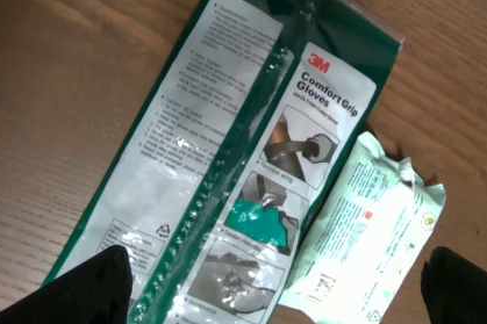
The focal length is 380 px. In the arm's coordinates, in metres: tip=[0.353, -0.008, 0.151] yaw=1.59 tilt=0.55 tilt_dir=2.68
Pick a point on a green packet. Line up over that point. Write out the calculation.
Green packet: at (227, 166)
Spot straight below the gripper: (209, 192)
Error right in the picture: about 0.011 m
Error up in the picture: about 0.016 m
Picture right, in the arm's axes = (cos(yaw), sin(yaw)) = (cos(1.59), sin(1.59)) = (-0.019, 1.000)
Picture up, in the arm's axes = (-sin(yaw), cos(yaw)) = (-1.000, -0.019)
Move = error right * picture right + error up * picture up = 0.011 * (-0.019, 1.000) + 0.016 * (-1.000, -0.019) = (-0.016, 0.011) m
Target = tip + move = (0.353, -0.008) + (-0.016, 0.011) = (0.337, 0.003) m
Length of the move = sqrt((-0.016)^2 + 0.011^2) = 0.019 m
Lined up already (within 0.02 m)? 0.019 < 0.02, so yes
